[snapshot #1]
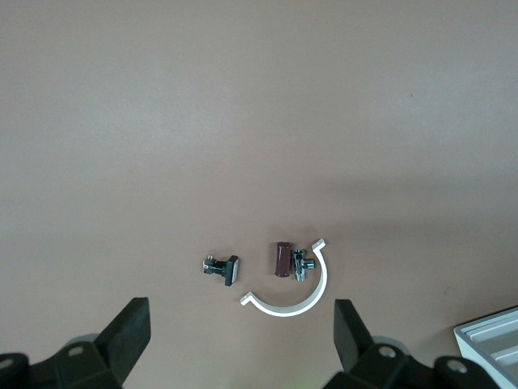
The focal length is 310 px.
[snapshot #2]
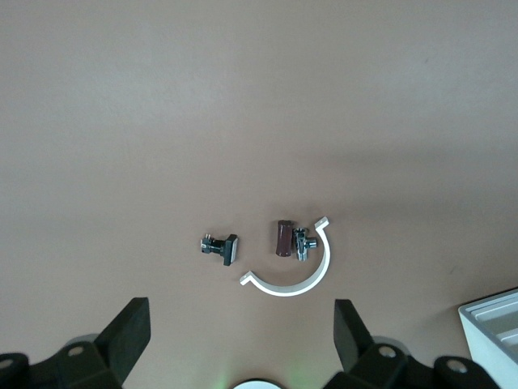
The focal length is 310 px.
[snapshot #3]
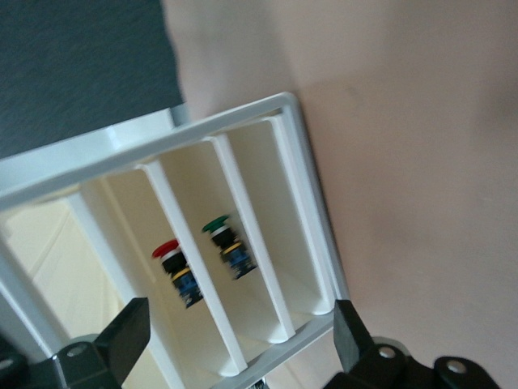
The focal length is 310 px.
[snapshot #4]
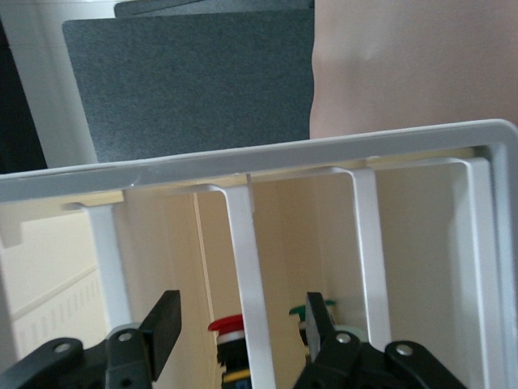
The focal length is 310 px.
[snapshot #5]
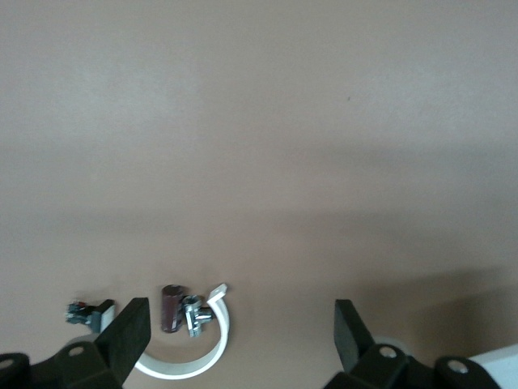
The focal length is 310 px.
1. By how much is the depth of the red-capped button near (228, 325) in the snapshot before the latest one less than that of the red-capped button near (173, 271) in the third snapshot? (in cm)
11.8 cm
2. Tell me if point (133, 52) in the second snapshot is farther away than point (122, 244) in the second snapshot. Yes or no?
no
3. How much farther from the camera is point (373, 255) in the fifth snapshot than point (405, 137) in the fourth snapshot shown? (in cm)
29.6 cm
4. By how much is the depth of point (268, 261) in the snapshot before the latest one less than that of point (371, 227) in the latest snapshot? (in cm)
17.9 cm
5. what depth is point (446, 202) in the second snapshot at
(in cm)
55.9 cm
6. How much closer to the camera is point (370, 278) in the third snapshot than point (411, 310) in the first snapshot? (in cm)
29.0 cm
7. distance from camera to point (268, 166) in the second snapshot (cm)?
54.7 cm
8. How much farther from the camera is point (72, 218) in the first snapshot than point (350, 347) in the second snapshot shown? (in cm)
47.7 cm
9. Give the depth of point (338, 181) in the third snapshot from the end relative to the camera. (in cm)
31.5 cm
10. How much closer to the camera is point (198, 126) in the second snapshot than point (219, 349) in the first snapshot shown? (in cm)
10.6 cm
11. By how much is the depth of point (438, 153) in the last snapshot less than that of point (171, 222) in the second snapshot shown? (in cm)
15.8 cm
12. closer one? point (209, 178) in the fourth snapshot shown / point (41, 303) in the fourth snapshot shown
point (209, 178) in the fourth snapshot shown
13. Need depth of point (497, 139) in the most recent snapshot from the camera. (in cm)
41.5 cm
